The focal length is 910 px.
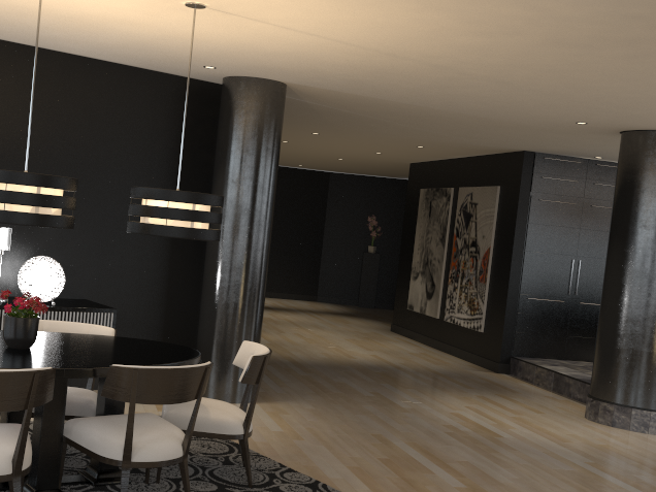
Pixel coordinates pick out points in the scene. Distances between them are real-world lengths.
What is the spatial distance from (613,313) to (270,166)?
3.51 metres

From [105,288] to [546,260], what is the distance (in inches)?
234

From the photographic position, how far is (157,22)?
5727 mm

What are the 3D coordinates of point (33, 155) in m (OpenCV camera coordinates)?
(-2.32, -0.72, 7.07)

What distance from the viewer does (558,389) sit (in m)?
10.2

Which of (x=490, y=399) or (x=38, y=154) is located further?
(x=490, y=399)

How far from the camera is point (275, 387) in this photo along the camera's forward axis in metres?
8.63

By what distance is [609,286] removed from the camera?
8708 millimetres

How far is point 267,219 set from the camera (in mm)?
7710

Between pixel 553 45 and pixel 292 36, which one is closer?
pixel 553 45

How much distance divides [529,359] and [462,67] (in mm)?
5746

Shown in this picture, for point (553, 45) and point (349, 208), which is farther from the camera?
point (349, 208)

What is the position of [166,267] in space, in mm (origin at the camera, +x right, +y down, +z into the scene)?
(-1414, 190, 7895)

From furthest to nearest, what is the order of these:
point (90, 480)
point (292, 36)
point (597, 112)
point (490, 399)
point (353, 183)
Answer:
1. point (353, 183)
2. point (490, 399)
3. point (597, 112)
4. point (292, 36)
5. point (90, 480)

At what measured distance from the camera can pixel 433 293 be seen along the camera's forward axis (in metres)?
13.3

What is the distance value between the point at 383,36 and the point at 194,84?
2.80 m

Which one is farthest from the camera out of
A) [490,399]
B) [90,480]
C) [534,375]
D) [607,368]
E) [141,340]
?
[534,375]

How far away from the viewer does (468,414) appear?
838 centimetres

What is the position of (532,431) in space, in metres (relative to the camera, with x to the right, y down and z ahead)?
(1.75, 1.60, 7.90)

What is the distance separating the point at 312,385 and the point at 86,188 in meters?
3.05

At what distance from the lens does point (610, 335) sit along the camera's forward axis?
8.64 metres

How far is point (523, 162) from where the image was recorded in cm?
1124

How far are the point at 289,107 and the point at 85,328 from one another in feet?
14.2
